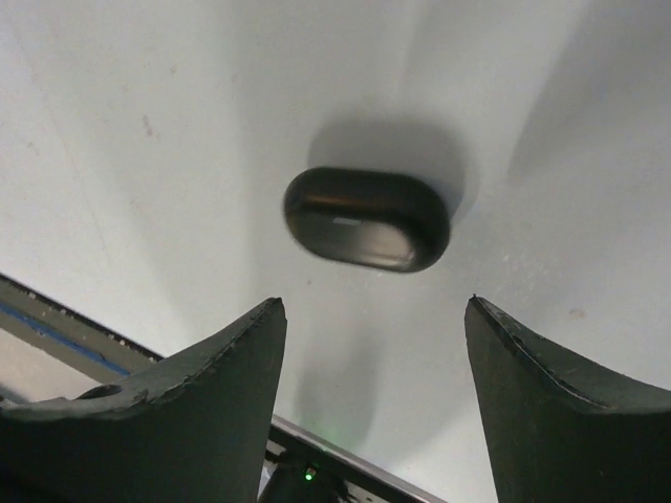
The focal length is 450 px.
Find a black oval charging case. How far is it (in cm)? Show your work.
Pixel: (368, 219)
Opposite edges: (284, 210), (448, 228)
Apparent size = √((448 - 284)² + (228 - 210)²) = 165 px
Physical size ≈ 6.3 cm
Distance from the camera = focal length · physical size / apparent size = 450 · 6.3 / 165 = 17.2 cm
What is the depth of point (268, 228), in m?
0.22
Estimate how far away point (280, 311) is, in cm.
13.6
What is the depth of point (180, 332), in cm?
33.3
